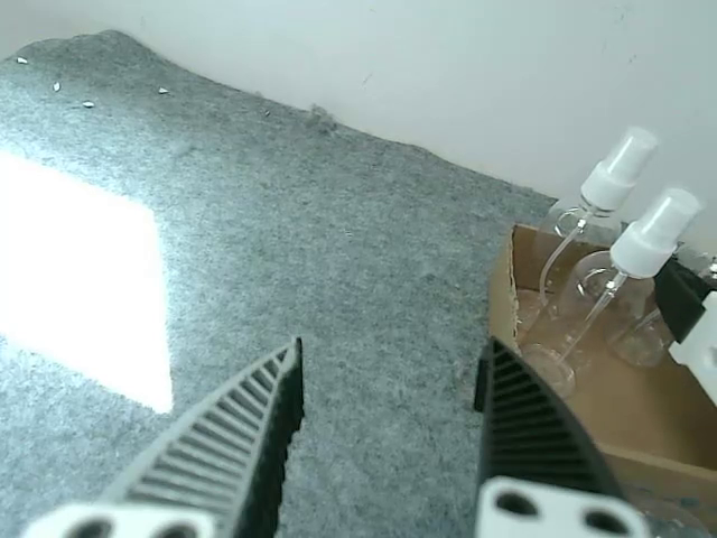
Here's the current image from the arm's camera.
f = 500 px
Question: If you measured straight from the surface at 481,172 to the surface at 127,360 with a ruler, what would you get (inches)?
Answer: 14.1

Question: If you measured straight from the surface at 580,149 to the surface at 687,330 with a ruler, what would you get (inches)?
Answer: 10.2

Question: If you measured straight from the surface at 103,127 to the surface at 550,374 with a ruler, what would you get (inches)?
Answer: 16.4

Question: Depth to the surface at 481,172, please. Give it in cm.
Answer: 49.7

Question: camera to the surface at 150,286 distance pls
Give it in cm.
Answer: 33.1

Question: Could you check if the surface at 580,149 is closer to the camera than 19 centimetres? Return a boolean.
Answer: false

